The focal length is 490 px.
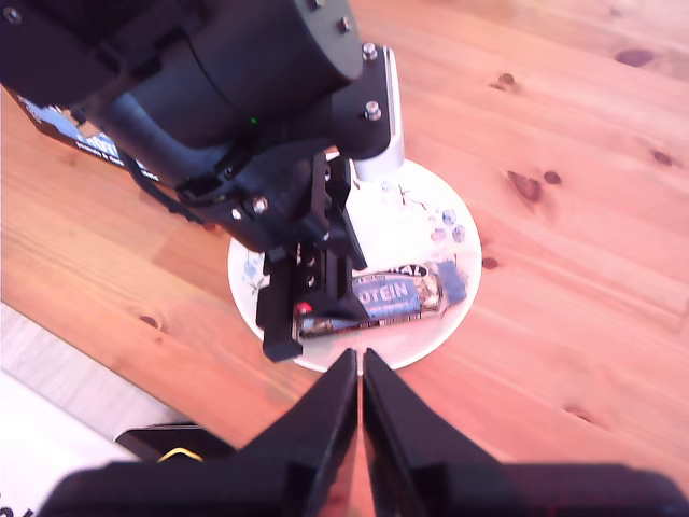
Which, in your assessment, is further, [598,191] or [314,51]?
[598,191]

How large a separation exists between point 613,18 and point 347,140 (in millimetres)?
507

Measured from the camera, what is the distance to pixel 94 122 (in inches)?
7.47

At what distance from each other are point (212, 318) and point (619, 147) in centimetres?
39.9

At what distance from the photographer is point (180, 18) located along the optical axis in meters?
0.16

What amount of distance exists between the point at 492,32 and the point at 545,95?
10.5 cm

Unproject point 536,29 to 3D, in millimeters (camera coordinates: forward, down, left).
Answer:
(541, -256, -205)

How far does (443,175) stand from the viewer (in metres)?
0.45

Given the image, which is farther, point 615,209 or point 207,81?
point 615,209

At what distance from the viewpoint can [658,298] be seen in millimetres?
386

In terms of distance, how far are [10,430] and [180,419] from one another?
0.373 ft

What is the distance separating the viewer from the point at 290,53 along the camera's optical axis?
0.525 feet

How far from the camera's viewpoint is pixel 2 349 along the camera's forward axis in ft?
1.26

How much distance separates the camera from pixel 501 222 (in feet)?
1.39

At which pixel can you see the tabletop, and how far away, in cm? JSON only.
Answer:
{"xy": [581, 162], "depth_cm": 45.2}

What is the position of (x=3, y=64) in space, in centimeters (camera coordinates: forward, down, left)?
(15.5, -6.3, 11.1)

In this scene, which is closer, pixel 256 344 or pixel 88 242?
pixel 256 344

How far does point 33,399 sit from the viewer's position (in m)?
0.35
